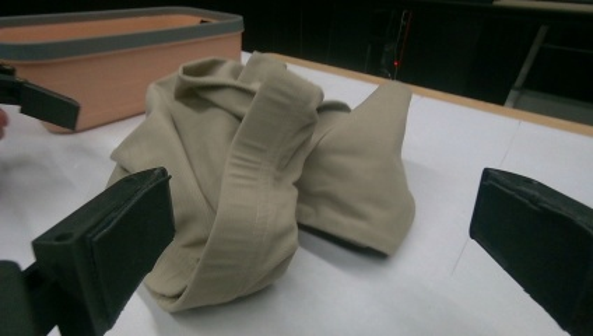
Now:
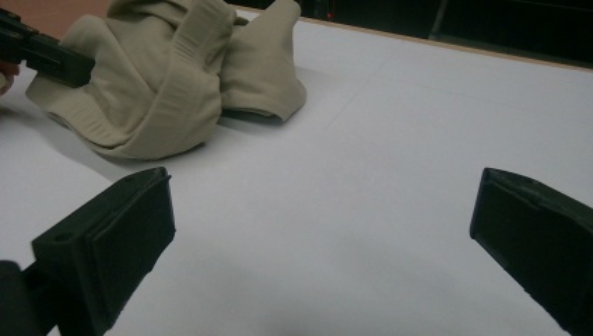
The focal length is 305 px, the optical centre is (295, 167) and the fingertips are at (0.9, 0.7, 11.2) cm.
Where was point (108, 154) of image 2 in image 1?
[171, 308]
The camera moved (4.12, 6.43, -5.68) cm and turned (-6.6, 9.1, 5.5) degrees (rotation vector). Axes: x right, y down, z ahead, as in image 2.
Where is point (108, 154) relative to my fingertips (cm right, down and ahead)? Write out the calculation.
Match in image 1: (171, 308)
Lens distortion: small
Without the rotation = (171, 308) rotated by (6.6, -9.1, -5.5) degrees = (132, 290)
Shift in y = 290 - 154 = 136 px
Pixels from centre = 290 - 167 = 123 px
Depth = (focal length × move down - pixels from centre × move ahead) / shift = (305 × 6.43 - 123 × (-5.68)) / 136 = (1961.15 - (-698.64)) / 136 = 2659.79 / 136 = 19.6 cm
Right of the camera ≈ -12.2 cm
Down from the camera ≈ -0.8 cm
Offset = (right, down, depth) - fingertips = (-12.2, -0.8, 19.6) - (0.9, 0.7, 11.2) = (-13.1, -1.5, 8.4) cm
If I closed now, would that point be between the fingertips? no
